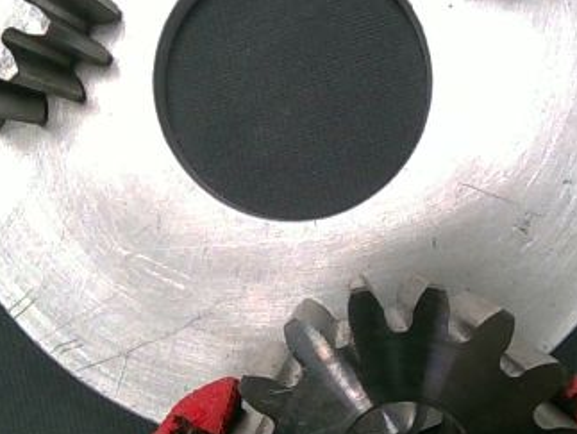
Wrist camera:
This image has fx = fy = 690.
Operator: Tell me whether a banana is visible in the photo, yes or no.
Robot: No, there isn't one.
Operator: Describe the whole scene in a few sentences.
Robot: A scuffed, shiny metal disc with a round opening in its middle lies on a dark surface. A dark toothed gear sits at the lower right, partly cut off by the frame, with red patches near its sides. More dark metal teeth poke in at the upper left.
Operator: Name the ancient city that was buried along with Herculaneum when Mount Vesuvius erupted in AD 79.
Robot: Pompeii
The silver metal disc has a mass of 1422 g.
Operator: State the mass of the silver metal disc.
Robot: 1422 g
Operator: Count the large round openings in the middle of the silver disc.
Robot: There is one large round opening.
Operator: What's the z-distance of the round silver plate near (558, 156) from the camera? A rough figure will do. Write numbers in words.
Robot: One hundred twenty-five millimetres
